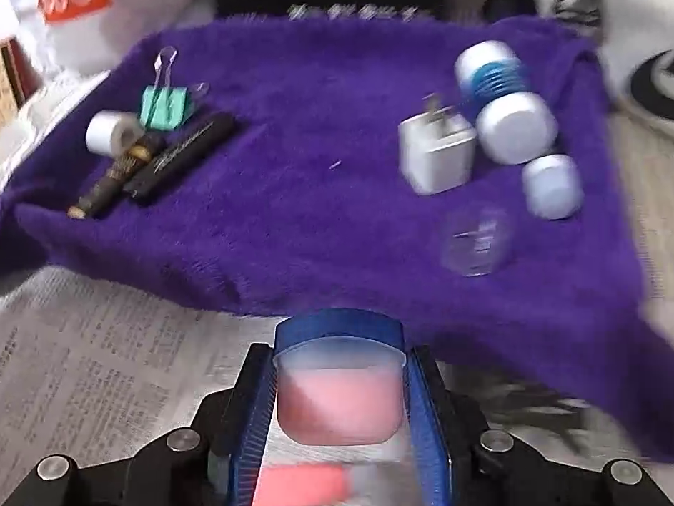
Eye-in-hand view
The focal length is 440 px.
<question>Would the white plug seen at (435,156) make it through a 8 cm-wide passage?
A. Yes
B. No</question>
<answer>A</answer>
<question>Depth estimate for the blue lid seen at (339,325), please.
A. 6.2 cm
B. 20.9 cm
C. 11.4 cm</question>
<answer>C</answer>
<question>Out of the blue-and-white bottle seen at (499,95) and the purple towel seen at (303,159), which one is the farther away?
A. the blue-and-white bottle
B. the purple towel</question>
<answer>B</answer>
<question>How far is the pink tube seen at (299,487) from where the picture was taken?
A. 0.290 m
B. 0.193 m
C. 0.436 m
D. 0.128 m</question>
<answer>D</answer>
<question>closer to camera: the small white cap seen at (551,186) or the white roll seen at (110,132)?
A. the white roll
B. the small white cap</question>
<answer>B</answer>
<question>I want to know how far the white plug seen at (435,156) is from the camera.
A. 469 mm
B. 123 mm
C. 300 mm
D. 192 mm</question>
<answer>D</answer>
